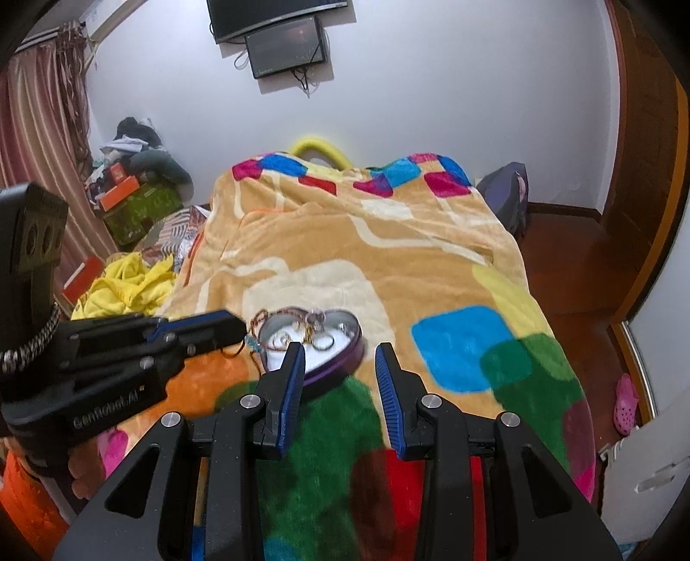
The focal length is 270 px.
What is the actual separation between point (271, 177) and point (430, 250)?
0.478 meters

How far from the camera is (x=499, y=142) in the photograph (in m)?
1.141

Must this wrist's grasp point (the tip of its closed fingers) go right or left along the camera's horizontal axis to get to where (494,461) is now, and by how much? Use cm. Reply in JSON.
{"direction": "right", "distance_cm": 4.4}

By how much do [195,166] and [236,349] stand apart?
1.701 m

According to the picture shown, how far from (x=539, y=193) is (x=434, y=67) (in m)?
1.022

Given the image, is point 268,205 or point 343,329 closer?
point 343,329

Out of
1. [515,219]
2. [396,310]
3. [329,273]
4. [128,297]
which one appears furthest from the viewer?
[515,219]

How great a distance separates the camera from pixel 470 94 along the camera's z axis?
3.264ft

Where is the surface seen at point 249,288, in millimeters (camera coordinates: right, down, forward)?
(-121, 4, 355)

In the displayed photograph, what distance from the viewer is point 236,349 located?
10.95 inches

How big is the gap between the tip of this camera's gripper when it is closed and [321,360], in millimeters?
103

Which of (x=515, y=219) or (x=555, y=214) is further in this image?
(x=555, y=214)

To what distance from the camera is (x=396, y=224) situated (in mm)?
420

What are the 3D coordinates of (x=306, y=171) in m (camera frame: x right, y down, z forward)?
(-0.089, -0.333, 0.732)

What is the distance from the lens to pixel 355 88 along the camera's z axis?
43.04 inches

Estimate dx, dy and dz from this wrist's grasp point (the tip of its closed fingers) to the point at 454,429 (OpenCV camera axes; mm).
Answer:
(33, 5, -66)

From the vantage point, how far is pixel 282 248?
0.390 meters

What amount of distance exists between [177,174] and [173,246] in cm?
86.4

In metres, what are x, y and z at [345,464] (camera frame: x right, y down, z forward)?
(0.006, 0.135, 0.168)

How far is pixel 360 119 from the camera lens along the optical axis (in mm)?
1214

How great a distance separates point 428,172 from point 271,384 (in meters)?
0.719

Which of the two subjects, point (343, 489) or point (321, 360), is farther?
point (321, 360)

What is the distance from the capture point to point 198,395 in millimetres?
213

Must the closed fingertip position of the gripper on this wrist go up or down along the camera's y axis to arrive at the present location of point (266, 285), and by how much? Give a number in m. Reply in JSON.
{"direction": "up", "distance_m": 0.037}

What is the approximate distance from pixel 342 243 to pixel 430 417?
12.68 inches

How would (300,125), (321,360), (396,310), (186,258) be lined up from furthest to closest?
(300,125) → (186,258) → (396,310) → (321,360)

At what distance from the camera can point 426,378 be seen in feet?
0.698
